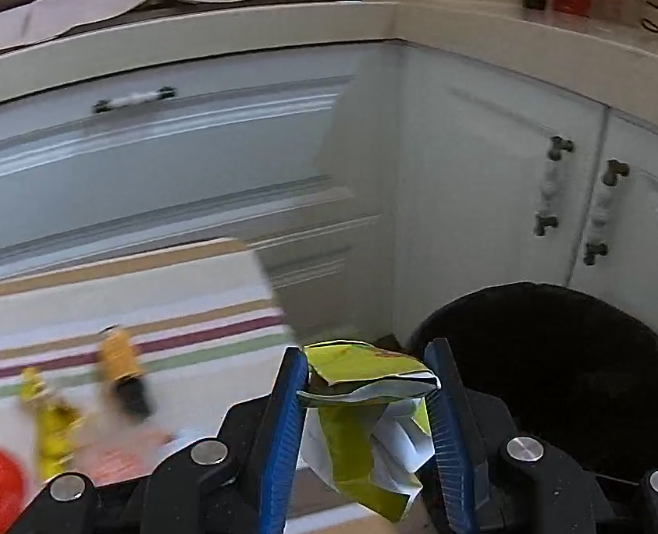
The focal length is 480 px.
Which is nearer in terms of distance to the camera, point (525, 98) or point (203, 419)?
point (203, 419)

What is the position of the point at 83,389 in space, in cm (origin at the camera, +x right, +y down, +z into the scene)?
(-15.9, 8.0, 27.3)

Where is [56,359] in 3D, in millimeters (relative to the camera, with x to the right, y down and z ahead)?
(-194, 67, 296)

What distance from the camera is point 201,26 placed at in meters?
0.56

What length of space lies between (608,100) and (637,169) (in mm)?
74

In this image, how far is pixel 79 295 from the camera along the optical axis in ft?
1.17

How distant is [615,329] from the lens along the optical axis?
1.360 ft

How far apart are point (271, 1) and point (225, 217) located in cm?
34.3

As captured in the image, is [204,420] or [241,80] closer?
[204,420]

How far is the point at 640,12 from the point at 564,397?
703mm

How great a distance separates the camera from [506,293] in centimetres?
45.3

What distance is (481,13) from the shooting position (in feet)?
1.59

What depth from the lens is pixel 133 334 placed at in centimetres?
32.0

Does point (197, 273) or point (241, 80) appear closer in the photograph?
point (197, 273)

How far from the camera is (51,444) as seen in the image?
0.727 ft

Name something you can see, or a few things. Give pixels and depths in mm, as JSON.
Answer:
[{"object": "crumpled yellow-green wrapper", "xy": [358, 420], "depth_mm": 115}, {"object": "black trash bin", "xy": [561, 381], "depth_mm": 467}]

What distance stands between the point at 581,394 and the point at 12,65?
79.3 centimetres

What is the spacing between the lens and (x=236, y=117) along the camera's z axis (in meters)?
0.67
